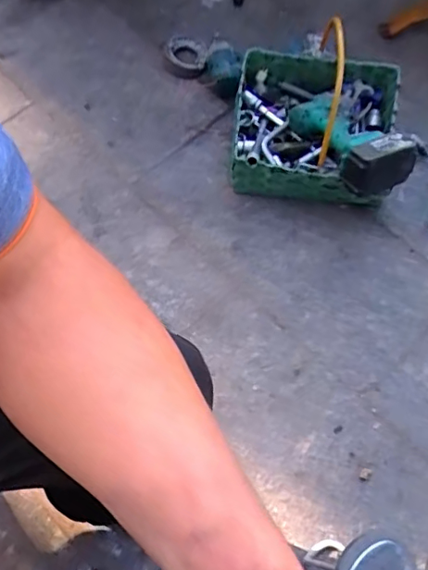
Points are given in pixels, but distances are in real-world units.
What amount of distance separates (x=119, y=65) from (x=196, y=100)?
195 mm

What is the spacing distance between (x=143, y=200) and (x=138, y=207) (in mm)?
17

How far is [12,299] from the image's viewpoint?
29.3 cm

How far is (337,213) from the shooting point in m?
1.068

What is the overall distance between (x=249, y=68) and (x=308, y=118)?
19.2cm

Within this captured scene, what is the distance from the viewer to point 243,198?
108.8cm

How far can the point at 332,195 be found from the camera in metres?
1.029

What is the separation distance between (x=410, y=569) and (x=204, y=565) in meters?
0.384

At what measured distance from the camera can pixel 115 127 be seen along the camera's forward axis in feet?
3.791

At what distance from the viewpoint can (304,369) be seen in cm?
92.7

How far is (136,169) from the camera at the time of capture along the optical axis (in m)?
1.080

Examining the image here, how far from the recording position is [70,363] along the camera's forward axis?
0.287 meters

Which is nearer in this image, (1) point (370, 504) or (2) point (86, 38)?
(1) point (370, 504)

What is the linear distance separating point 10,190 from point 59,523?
66.6 centimetres

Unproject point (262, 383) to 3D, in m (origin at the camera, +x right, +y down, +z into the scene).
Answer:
(0.085, 0.173, 0.911)

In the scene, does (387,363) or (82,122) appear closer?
(387,363)

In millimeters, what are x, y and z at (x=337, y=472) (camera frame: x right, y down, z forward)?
(202, 307, 846)

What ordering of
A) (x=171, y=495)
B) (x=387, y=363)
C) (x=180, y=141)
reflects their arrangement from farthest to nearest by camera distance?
1. (x=180, y=141)
2. (x=387, y=363)
3. (x=171, y=495)

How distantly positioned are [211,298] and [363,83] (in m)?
0.555

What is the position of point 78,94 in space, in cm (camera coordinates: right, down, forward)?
(-29.7, -41.2, 117.6)

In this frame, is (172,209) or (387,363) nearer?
(387,363)

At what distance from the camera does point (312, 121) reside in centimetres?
107.5

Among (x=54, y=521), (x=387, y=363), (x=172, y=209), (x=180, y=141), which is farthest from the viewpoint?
(x=180, y=141)
